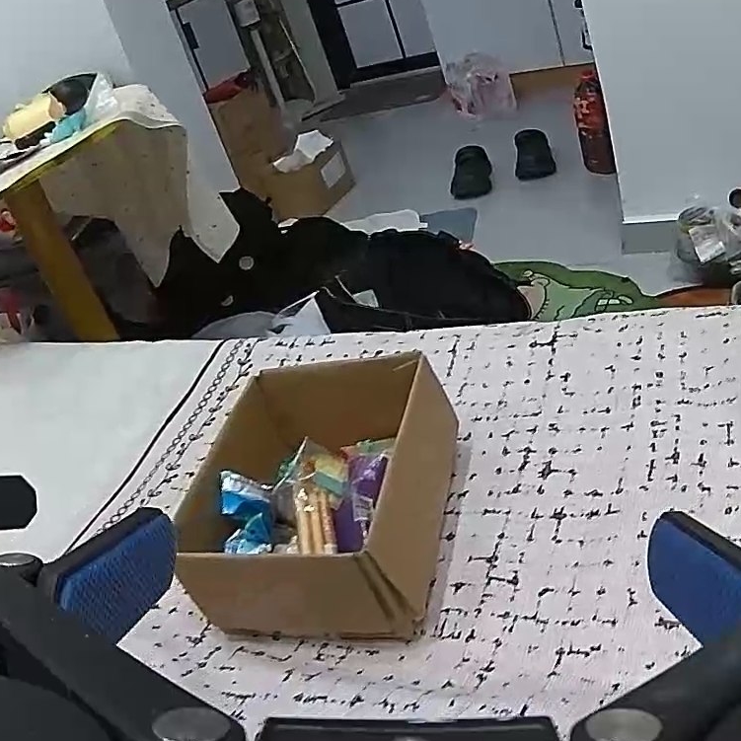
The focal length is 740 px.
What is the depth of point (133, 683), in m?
0.062
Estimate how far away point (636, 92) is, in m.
1.420
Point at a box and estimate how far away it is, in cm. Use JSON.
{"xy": [341, 402], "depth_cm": 61.2}
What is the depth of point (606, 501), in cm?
51.0
